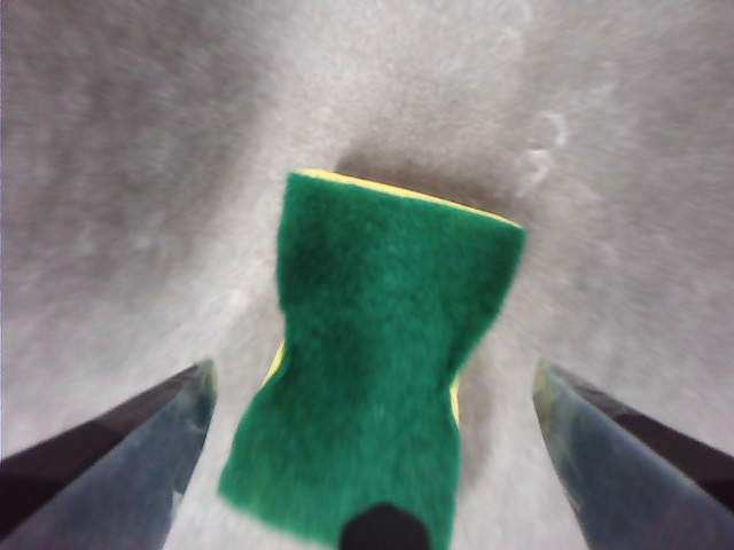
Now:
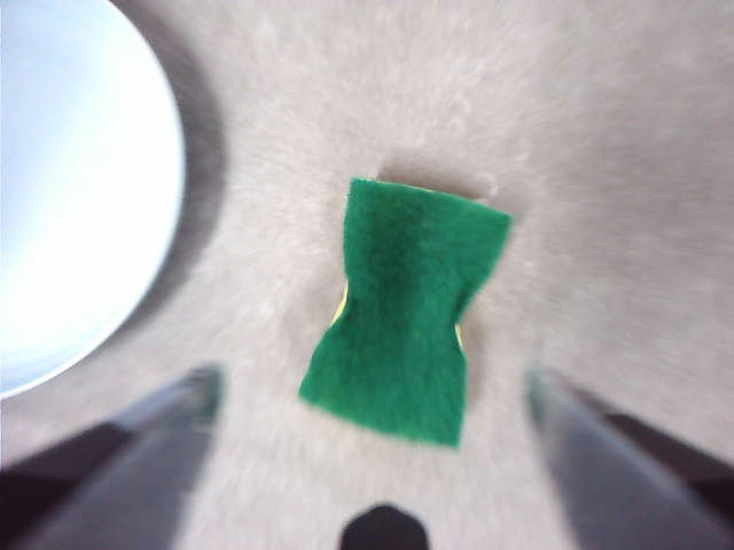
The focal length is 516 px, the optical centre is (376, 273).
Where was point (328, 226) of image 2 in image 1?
hidden
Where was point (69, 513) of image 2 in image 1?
on the gripper
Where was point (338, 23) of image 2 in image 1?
out of view
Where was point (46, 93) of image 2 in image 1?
out of view
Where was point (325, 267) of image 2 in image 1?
hidden
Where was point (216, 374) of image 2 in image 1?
on the gripper
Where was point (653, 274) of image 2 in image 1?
out of view
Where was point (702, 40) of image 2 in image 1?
out of view
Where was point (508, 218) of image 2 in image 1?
moved
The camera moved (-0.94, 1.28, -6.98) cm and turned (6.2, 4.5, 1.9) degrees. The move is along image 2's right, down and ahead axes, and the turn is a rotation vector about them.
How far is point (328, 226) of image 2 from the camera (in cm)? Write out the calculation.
Same point in image 1: hidden, so can't triangulate
Depth by eye ≈ 24.7 cm
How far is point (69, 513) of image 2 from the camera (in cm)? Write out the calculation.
Same point in image 1: it moves with the camera, so can't triangulate
Depth by eye ≈ 7.3 cm
